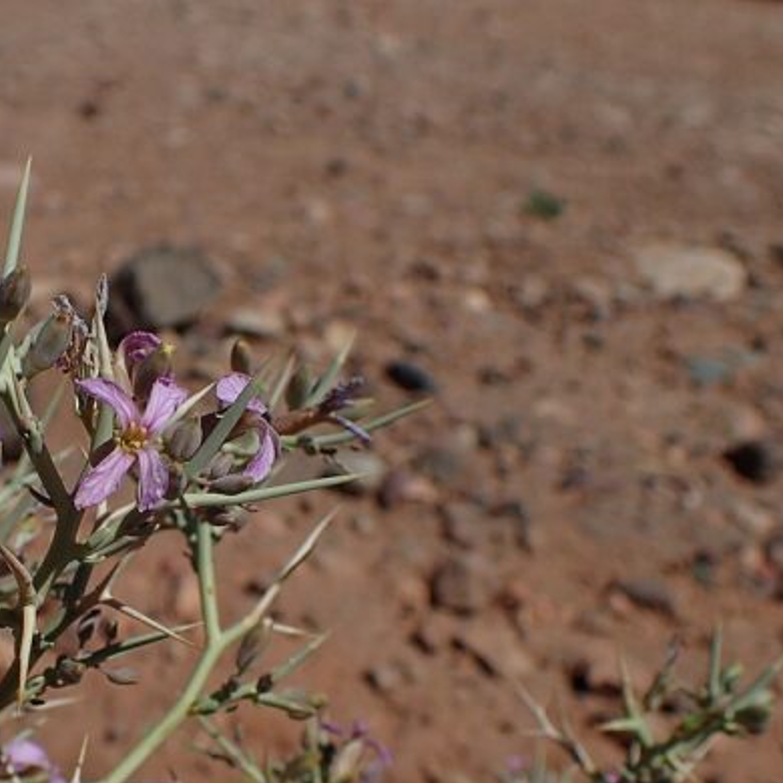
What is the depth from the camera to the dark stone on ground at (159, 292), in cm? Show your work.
Edges: (109, 287), (222, 287)
Real span across the line of sight ≈ 4.6 cm
Apparent span = 222 - 109 = 113 px
Focal length ≈ 1940 px
Distance from the camera = focal length · real span / apparent span = 1940 · 4.6 / 113 = 79.0 cm
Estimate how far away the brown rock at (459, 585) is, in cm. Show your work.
Edges: (428, 585), (491, 585)
Real span across the line of sight ≈ 2.0 cm
Apparent span = 491 - 428 = 63 px
Distance from the camera = focal length · real span / apparent span = 1940 · 2.0 / 63 = 61.6 cm
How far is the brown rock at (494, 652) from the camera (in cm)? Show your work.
Edges: (465, 622), (527, 676)
Real span across the line of sight ≈ 2.5 cm
Apparent span = √((527 - 465)² + (676 - 622)²) = 82 px
Distance from the camera = focal length · real span / apparent span = 1940 · 2.5 / 82 = 59.1 cm
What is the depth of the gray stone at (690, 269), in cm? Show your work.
Edges: (635, 269), (747, 276)
Real span across the line of sight ≈ 5.1 cm
Apparent span = √((747 - 635)² + (276 - 269)²) = 112 px
Distance from the camera = focal length · real span / apparent span = 1940 · 5.1 / 112 = 88.3 cm
